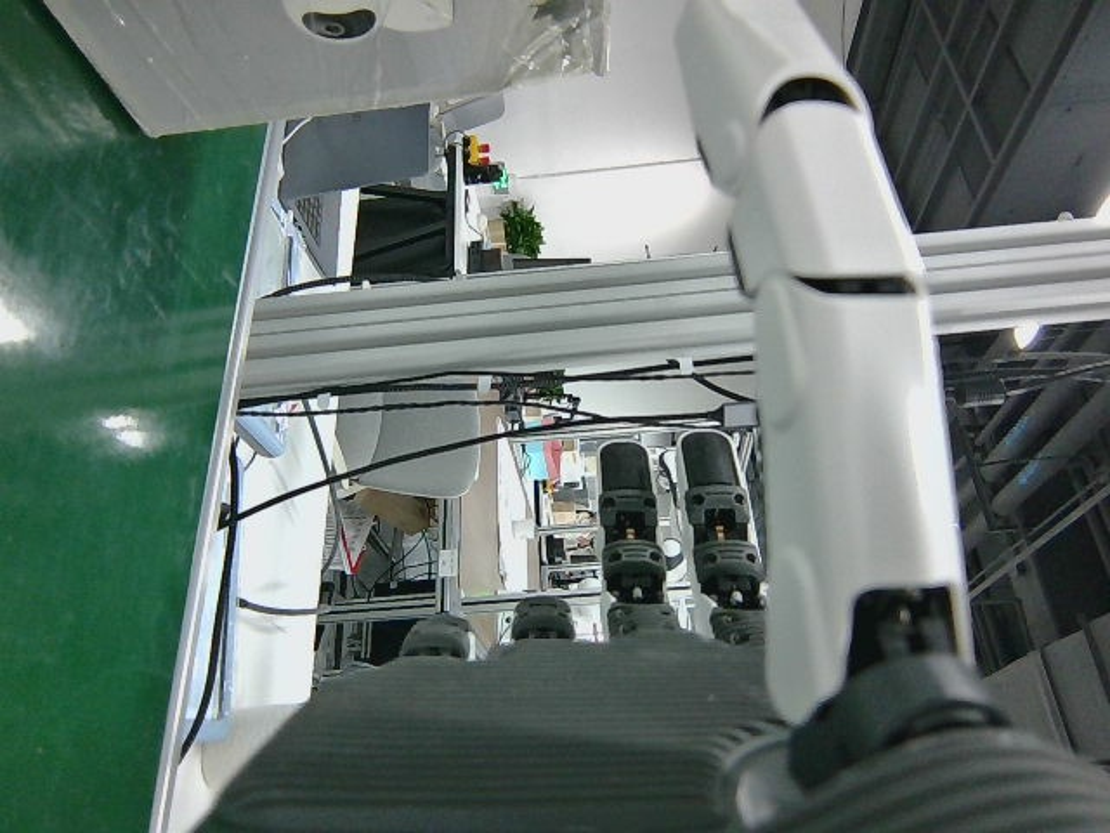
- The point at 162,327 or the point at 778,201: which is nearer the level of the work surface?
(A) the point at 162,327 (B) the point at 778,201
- A
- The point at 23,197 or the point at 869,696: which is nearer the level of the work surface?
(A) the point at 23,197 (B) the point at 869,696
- A
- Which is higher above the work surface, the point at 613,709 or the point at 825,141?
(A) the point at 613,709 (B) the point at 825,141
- B
